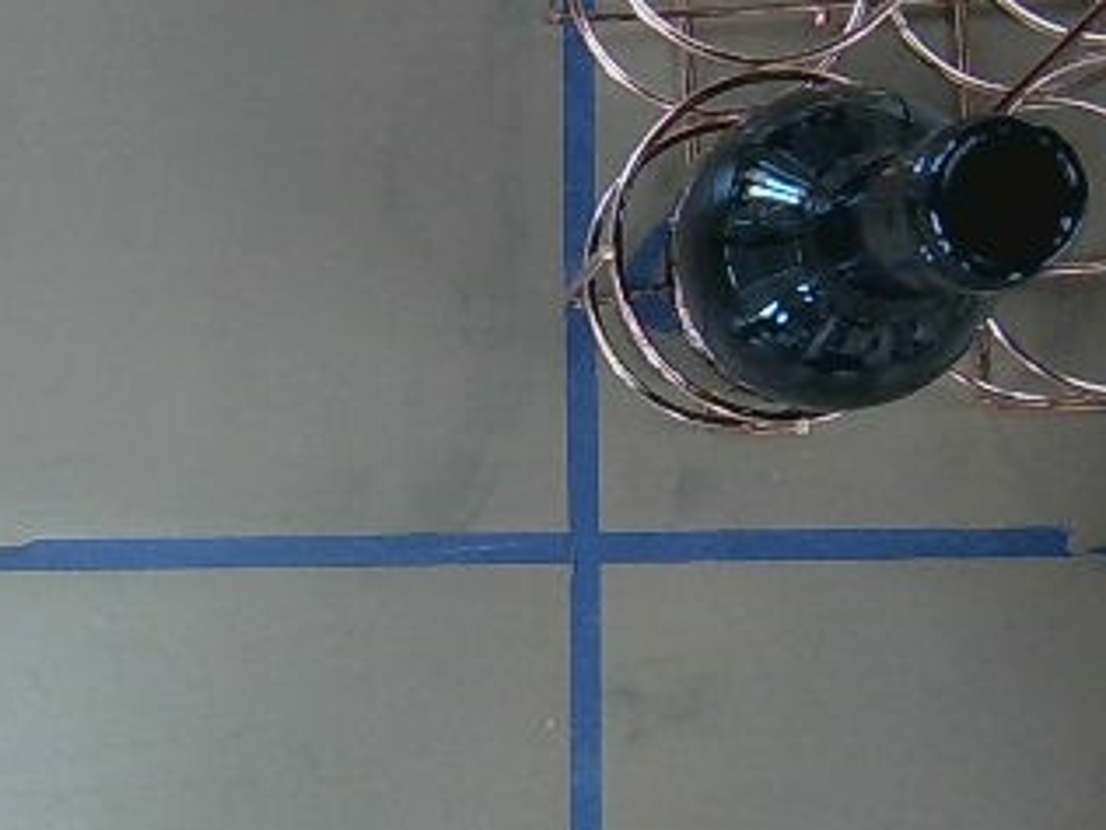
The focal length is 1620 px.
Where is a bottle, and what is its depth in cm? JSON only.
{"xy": [852, 229], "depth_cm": 31.0}
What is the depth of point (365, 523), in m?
0.513
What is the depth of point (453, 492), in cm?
51.3
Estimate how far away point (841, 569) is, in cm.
51.5
